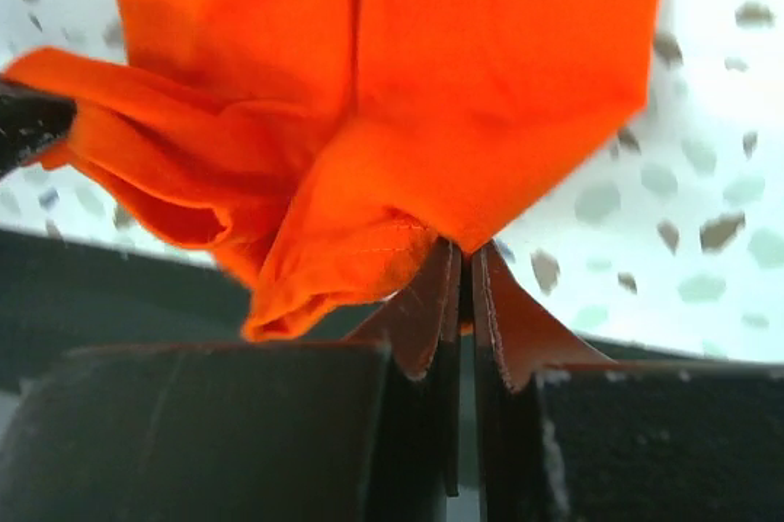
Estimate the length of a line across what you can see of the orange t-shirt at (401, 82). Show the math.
Actual size ≈ 20.2 cm
Opposite edges: (22, 82), (645, 82)
Size in the image = 645 - 22 = 623 px
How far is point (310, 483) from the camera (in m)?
0.03
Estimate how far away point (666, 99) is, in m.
0.21
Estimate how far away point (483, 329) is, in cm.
8.7
